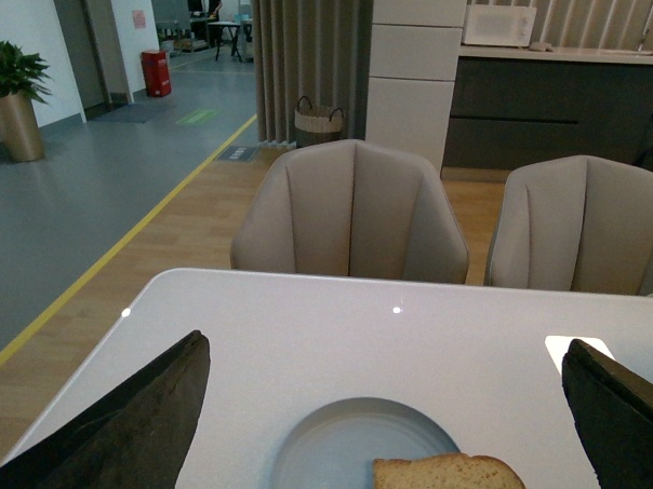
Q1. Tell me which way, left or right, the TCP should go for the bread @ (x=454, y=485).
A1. Looks like right.

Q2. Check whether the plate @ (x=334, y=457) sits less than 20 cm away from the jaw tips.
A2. Nope.

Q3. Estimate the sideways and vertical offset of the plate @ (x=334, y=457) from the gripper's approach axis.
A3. The in-plane displacement from the gripper axis to the plate @ (x=334, y=457) amounts to 1.9 cm to the left and 34.1 cm down.

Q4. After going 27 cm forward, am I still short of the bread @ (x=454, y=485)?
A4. Nope.

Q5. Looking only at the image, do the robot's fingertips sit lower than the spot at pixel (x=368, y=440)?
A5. Nope.

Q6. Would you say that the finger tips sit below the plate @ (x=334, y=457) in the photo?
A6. Nope.

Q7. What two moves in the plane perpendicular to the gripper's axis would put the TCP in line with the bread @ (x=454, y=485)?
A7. The gripper should go 9.2 cm to the right and 30.6 cm down.

